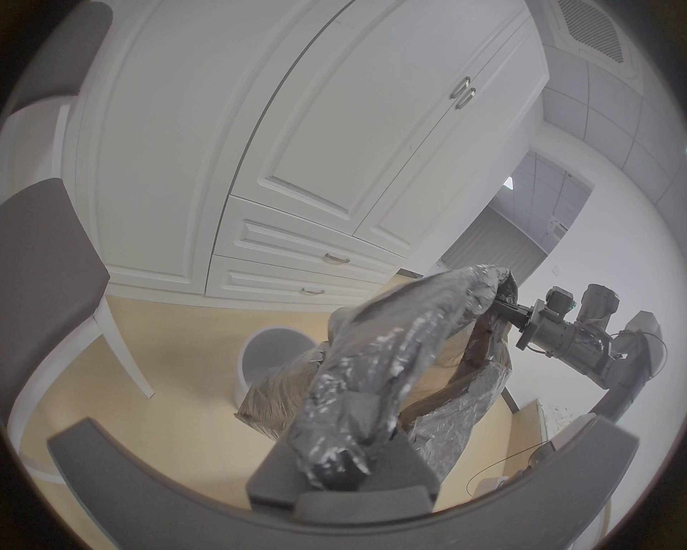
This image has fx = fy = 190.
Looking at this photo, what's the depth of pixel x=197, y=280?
19.0 inches
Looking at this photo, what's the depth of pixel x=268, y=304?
28.0 inches
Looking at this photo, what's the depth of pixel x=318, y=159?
15.6 inches
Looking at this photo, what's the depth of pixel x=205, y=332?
20.5 inches
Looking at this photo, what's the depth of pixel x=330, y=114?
12.8 inches
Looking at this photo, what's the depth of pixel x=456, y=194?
26.9 inches
